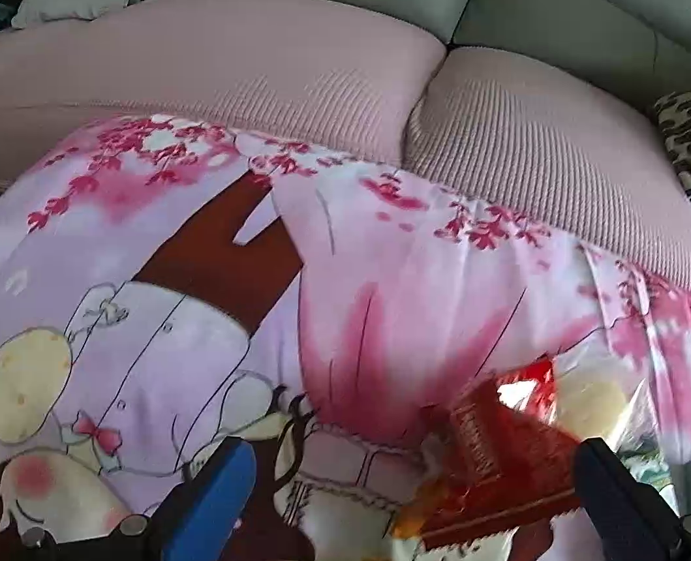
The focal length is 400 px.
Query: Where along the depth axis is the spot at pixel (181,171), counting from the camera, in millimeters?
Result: 257 mm from the camera.
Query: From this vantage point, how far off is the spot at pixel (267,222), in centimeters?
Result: Approximately 23.5 cm.
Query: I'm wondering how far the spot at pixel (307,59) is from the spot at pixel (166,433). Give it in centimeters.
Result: They're about 44.2 cm apart.
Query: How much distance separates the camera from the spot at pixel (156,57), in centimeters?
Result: The camera is 41.6 cm from the spot at pixel (156,57).
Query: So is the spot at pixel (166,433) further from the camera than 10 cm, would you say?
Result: Yes
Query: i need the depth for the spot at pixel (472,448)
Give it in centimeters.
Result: The spot at pixel (472,448) sits about 12.1 cm away.
